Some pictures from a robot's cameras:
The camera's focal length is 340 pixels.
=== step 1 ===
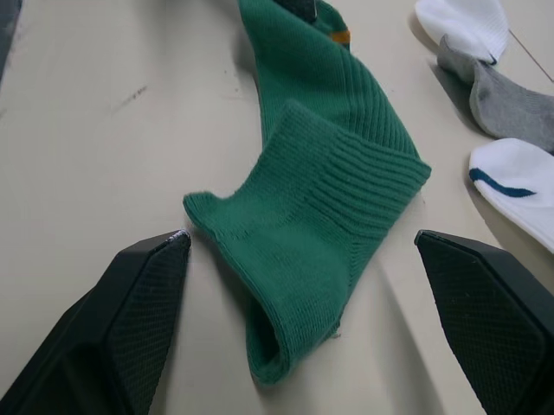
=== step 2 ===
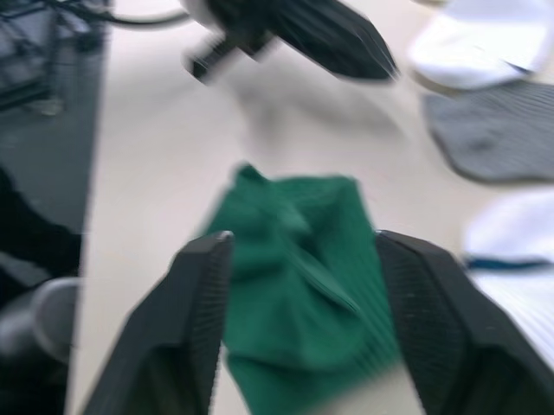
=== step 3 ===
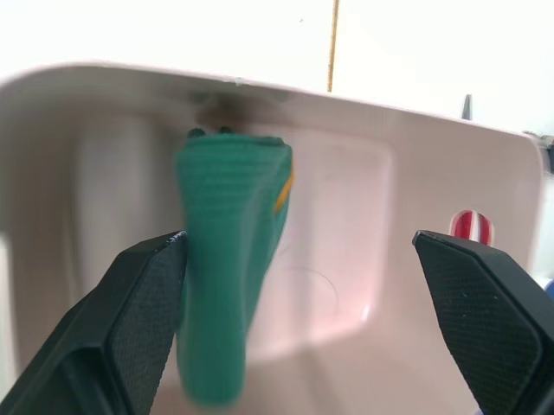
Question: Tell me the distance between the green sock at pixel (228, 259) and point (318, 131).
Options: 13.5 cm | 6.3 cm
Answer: 13.5 cm

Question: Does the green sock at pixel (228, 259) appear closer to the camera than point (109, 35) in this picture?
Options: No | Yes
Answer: Yes

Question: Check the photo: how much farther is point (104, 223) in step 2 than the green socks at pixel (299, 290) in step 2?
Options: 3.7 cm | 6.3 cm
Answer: 6.3 cm

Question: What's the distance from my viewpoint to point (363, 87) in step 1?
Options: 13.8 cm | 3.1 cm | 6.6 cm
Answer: 13.8 cm

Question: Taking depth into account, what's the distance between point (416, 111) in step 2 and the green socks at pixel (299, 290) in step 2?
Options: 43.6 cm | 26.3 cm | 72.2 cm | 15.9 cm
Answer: 15.9 cm

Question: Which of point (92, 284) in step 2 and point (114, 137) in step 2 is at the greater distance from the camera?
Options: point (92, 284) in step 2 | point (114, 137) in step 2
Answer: point (114, 137) in step 2

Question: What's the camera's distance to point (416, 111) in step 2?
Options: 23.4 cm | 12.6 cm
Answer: 23.4 cm

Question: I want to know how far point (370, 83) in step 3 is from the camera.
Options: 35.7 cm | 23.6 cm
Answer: 23.6 cm

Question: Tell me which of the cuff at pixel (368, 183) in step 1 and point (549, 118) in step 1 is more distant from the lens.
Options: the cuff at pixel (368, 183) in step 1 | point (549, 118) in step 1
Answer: point (549, 118) in step 1

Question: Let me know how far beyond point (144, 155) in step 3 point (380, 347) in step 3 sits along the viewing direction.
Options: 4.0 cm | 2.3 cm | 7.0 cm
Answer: 7.0 cm

